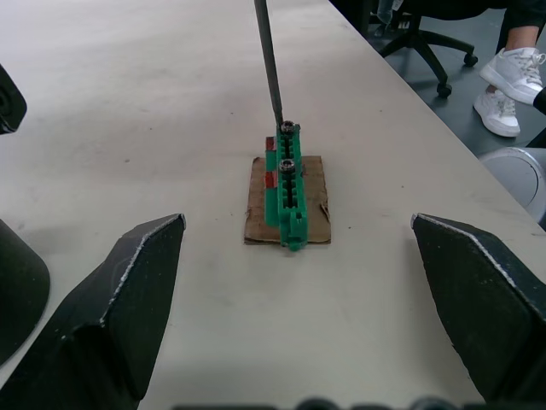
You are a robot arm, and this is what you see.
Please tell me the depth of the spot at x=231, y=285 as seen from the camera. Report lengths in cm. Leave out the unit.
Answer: 9.7
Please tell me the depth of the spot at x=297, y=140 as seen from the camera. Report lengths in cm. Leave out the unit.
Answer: 11.7
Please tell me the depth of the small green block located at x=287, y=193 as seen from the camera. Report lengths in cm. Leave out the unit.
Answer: 10.8
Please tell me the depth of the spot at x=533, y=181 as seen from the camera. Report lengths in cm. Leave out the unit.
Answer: 25.8
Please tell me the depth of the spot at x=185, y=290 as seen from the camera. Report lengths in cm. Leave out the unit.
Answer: 9.6
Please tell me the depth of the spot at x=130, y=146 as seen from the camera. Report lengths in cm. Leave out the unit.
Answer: 14.6
